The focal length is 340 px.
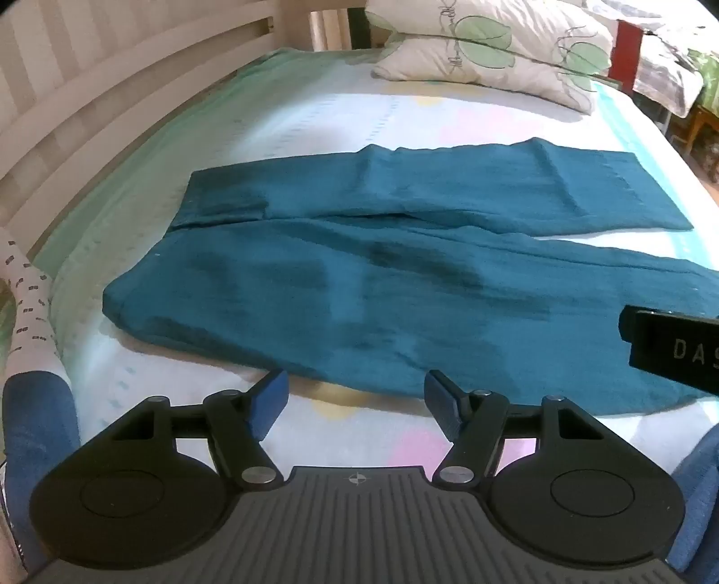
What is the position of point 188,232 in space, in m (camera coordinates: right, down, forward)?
(-0.219, -0.092, 0.417)

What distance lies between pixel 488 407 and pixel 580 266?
1.094 ft

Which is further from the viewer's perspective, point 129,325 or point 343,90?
point 343,90

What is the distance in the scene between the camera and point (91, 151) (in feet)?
1.68

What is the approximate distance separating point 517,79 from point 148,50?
0.91 metres

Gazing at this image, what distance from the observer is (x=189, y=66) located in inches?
27.60

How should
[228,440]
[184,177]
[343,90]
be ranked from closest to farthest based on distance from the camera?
[228,440], [184,177], [343,90]

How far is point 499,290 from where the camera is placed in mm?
318

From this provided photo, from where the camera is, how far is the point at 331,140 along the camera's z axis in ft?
1.81

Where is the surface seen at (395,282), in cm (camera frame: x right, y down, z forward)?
(4.7, -1.7, 34.0)

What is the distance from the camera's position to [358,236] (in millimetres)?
373

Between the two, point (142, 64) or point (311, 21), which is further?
point (311, 21)

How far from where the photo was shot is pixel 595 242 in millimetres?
339

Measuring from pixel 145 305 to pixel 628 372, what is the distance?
52.3 cm

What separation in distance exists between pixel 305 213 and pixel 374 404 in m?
0.25

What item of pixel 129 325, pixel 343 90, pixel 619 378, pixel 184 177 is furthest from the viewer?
pixel 343 90

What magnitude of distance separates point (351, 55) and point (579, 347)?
1147 millimetres

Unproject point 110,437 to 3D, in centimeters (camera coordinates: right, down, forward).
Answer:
(-6.2, 3.6, 6.5)

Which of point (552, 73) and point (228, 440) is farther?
point (552, 73)

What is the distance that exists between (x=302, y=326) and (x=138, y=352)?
193 millimetres

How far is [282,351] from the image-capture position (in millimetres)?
304

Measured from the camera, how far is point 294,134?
58.6 cm

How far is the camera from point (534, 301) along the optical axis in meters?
0.30
